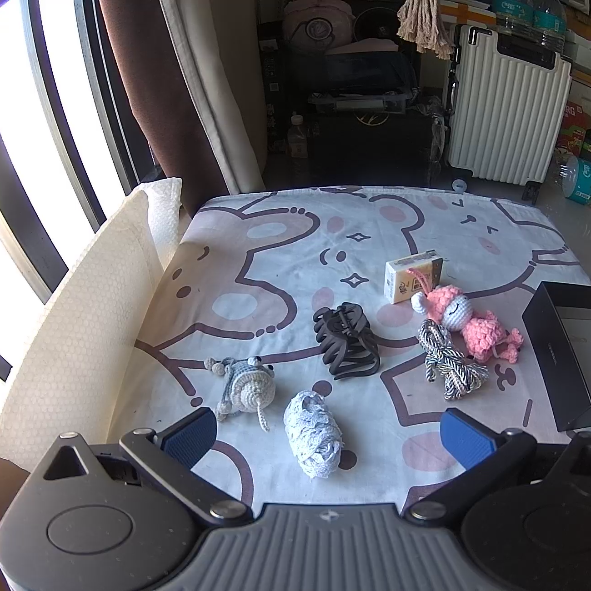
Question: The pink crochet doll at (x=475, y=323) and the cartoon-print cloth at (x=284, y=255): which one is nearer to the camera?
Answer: Going with the pink crochet doll.

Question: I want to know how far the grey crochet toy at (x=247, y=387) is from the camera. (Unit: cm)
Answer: It's 32 centimeters away.

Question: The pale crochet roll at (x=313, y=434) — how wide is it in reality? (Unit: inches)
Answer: roughly 2 inches

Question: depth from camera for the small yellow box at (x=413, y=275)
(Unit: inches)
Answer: Approximately 16 inches.

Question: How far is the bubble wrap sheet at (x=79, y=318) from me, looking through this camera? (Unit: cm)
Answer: I'd say 30 centimeters.

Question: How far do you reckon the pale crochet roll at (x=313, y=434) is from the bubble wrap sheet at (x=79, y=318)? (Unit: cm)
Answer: I'd say 28 centimeters.

